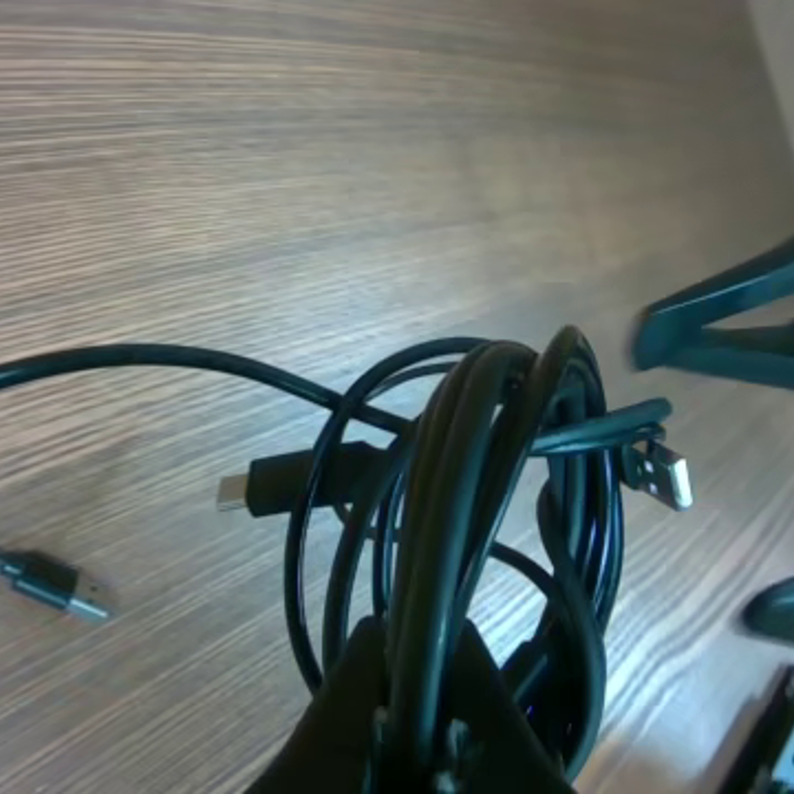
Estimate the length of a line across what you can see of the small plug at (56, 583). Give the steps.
Actual size ≈ 3.2 cm
Edges: (7, 563), (103, 603)
Apparent size = √((103 − 7)² + (603 − 563)²) = 104 px
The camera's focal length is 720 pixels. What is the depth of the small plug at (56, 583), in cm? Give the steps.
Distance from the camera = focal length × actual size / apparent size = 720 × 3.2 / 104 = 22.2 cm
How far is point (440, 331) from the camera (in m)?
0.37
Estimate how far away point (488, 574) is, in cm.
36.0
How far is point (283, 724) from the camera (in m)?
0.27
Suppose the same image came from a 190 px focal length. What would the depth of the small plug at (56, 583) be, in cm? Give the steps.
Distance from the camera = focal length × actual size / apparent size = 190 × 3.2 / 104 = 5.8 cm
